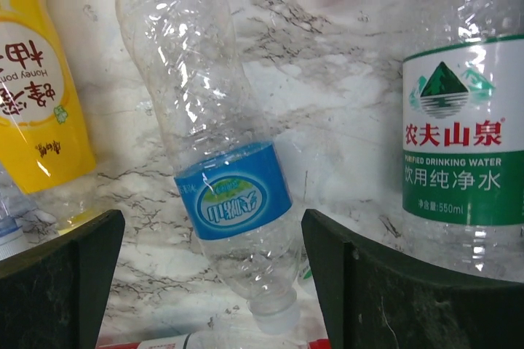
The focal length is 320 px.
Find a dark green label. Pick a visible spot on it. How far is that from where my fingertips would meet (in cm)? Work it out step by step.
Where the fingertips would meet: at (210, 215), depth ≈ 14.9 cm
Dark green label: at (468, 189), depth ≈ 15.9 cm
Ahead = object depth − fingertip depth = 15.9 − 14.9 = 1.0 cm
Right of the fingertips ≈ 13.1 cm
Down from the fingertips ≈ -1.2 cm
Distance = √(ahead² + right² + down²) = √(1.0² + 13.1² + (-1.2)²) = 13.2 cm
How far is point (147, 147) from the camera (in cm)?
22.7
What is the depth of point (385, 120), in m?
0.213
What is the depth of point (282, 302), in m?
0.240
